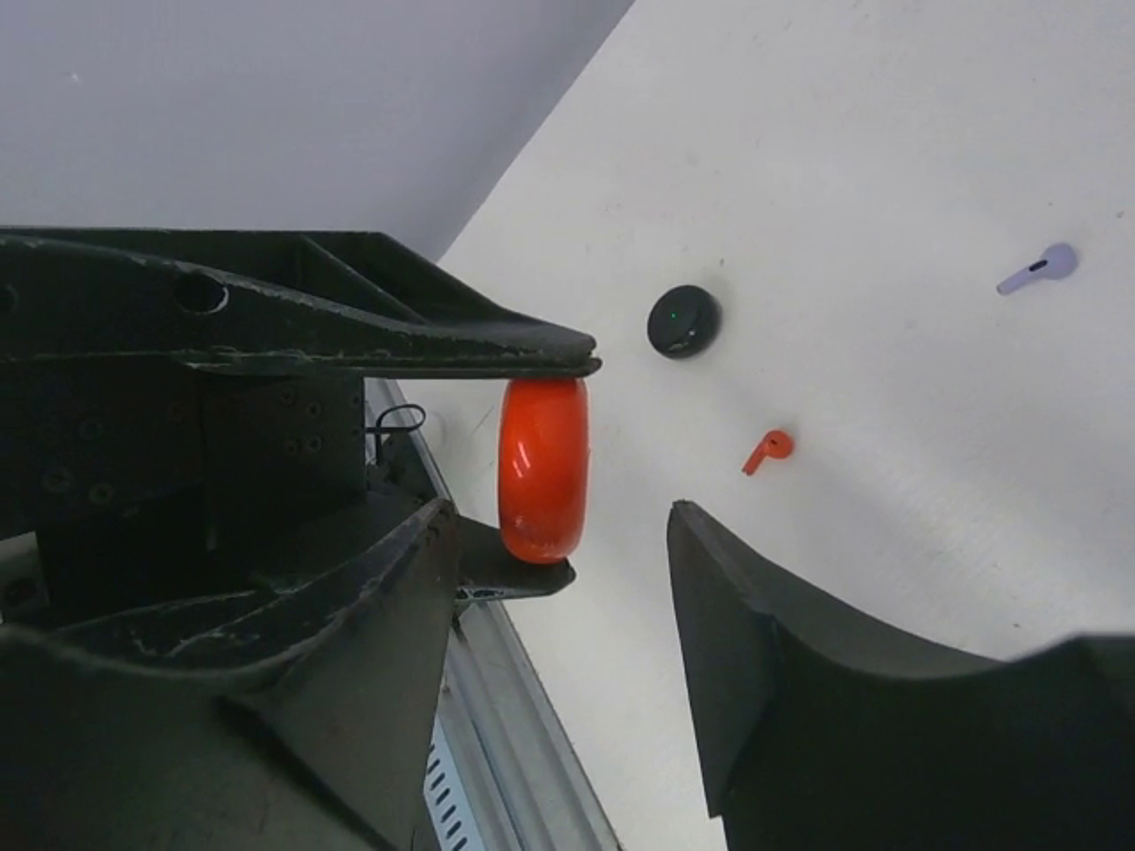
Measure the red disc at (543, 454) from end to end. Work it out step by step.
Actual size ~ 4.2 cm
Edge pixels: (543, 380), (543, 562)
Size in pixels = 562 - 380 = 182 px
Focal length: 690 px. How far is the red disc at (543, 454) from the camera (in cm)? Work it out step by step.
Distance = focal length * actual size / size in pixels = 690 * 4.2 / 182 = 15.9 cm
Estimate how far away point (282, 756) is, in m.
0.056
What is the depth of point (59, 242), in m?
0.122
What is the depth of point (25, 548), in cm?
14.8
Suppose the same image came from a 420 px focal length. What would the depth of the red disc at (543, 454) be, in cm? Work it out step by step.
Distance = focal length * actual size / size in pixels = 420 * 4.2 / 182 = 9.7 cm
